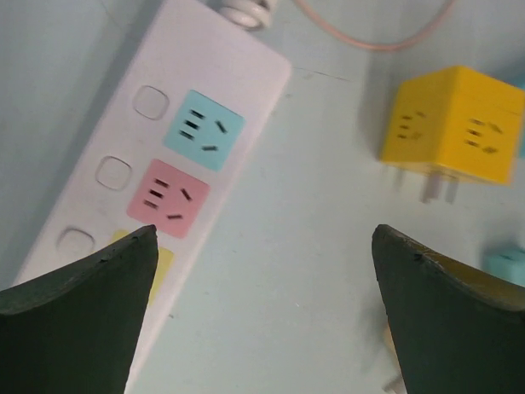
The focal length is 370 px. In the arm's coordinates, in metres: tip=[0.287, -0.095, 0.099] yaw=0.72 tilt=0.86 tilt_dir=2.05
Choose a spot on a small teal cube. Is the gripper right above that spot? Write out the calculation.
Small teal cube: at (519, 266)
Going straight down, the gripper lands at: (229, 213)
Error right in the picture ≈ 0.215 m
Error up in the picture ≈ -0.046 m
Picture right, in the arm's axes = (cos(yaw), sin(yaw)) = (cos(0.72), sin(0.72)) = (0.752, 0.659)
Picture up, in the arm's axes = (-sin(yaw), cos(yaw)) = (-0.659, 0.752)
Move = error right × picture right + error up × picture up = 0.215 × (0.752, 0.659) + (-0.046) × (-0.659, 0.752) = (0.192, 0.107) m
Goal = tip + move = (0.287, -0.095) + (0.192, 0.107) = (0.479, 0.012) m
Distance to move = √(0.192² + 0.107²) = 0.220 m
Lined up (within 0.02 m)? 0.220 ≥ 0.02, so no
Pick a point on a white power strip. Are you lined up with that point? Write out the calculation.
White power strip: at (191, 106)
Going straight down, the gripper lands at: (229, 213)
Error right in the picture ≈ -0.025 m
Error up in the picture ≈ 0.061 m
Picture right, in the arm's axes = (cos(yaw), sin(yaw)) = (cos(0.72), sin(0.72)) = (0.752, 0.659)
Picture up, in the arm's axes = (-sin(yaw), cos(yaw)) = (-0.659, 0.752)
Move = error right × picture right + error up × picture up = -0.025 × (0.752, 0.659) + 0.061 × (-0.659, 0.752) = (-0.059, 0.029) m
Goal = tip + move = (0.287, -0.095) + (-0.059, 0.029) = (0.228, -0.066) m
Distance to move = √((-0.059)² + 0.029²) = 0.066 m
Lined up (within 0.02 m)? 0.066 ≥ 0.02, so no
